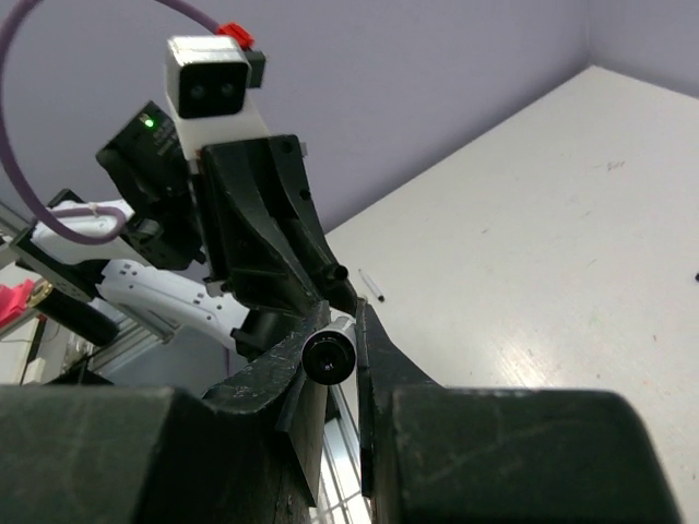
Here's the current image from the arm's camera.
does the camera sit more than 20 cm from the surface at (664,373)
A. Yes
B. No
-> A
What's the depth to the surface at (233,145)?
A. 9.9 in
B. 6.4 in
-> A
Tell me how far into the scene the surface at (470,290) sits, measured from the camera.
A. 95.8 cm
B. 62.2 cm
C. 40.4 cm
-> B
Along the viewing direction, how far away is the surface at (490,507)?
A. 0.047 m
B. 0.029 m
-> B
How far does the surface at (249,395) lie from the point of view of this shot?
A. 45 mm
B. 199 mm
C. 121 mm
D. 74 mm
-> D
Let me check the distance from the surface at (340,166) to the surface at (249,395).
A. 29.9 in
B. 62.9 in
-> A
